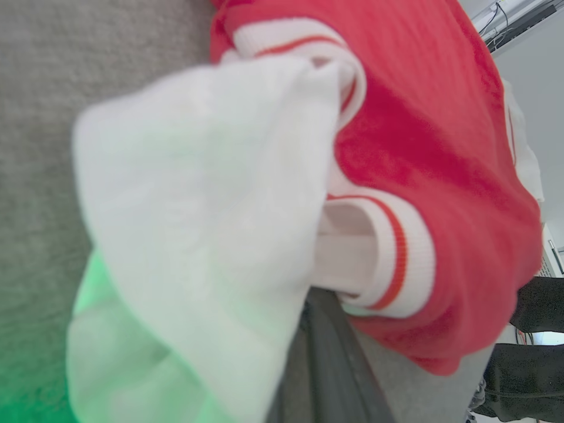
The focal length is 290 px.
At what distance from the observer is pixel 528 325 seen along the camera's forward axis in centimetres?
91.4

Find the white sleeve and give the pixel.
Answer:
[199,206]

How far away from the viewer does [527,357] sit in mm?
581

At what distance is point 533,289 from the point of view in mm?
901

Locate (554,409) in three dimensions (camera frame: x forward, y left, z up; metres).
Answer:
(0.536, -0.538, -0.393)

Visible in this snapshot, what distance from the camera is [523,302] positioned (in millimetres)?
909

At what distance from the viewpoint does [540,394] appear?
0.546 metres

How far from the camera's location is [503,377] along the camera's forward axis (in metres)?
0.587

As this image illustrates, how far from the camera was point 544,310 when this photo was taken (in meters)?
0.869

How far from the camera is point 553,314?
85.0 cm
